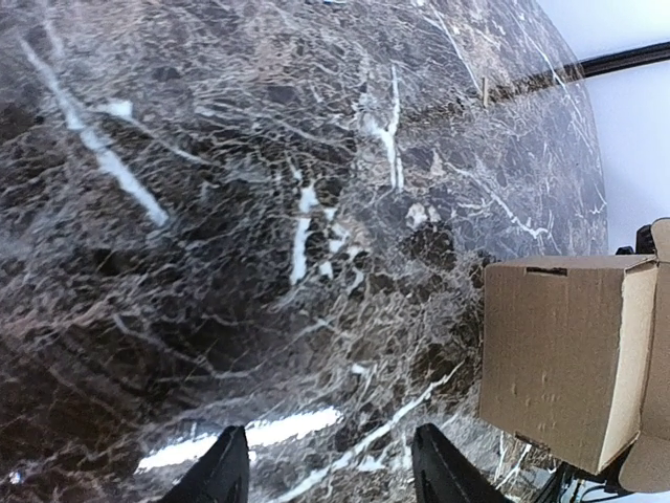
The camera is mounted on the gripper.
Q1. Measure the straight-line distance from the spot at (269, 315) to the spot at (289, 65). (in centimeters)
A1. 10.3 centimeters.

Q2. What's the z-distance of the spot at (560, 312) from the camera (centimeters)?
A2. 16.6 centimeters.

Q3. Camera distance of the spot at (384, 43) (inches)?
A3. 6.8 inches.

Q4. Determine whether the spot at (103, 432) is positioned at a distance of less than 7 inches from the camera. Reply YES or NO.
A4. YES.

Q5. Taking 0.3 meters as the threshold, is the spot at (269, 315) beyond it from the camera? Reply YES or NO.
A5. NO.

